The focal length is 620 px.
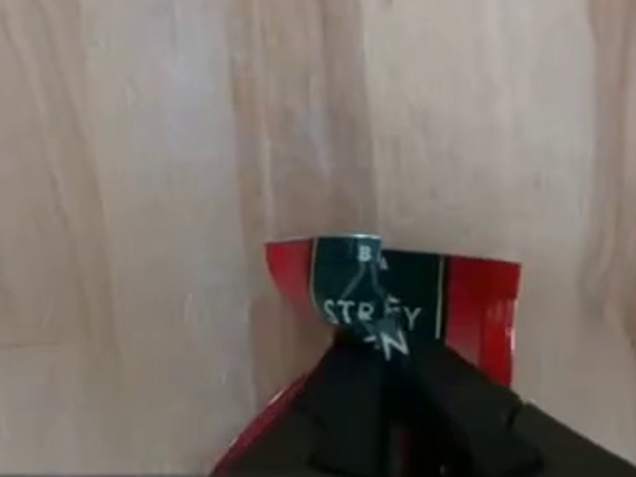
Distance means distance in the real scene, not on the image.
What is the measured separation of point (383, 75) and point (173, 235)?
0.044 meters

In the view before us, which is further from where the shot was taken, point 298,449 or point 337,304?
point 337,304

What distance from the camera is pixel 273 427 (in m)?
0.068

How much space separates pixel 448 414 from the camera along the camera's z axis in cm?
7.3

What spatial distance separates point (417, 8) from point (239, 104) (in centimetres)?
3.3

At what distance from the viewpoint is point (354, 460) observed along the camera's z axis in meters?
0.060

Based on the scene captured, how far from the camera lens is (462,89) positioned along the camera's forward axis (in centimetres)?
10.2

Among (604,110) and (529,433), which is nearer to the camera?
(529,433)

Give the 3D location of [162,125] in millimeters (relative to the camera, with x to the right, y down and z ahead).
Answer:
(-25, -18, 102)

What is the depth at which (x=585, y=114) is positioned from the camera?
0.102 m

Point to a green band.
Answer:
(389, 310)

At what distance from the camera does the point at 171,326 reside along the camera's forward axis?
10.7 centimetres

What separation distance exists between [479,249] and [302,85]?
0.132ft

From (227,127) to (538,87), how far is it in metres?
0.052

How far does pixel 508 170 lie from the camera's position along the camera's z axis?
0.341ft

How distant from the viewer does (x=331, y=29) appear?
0.100 meters

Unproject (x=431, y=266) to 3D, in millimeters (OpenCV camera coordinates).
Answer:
(17, 4, 95)
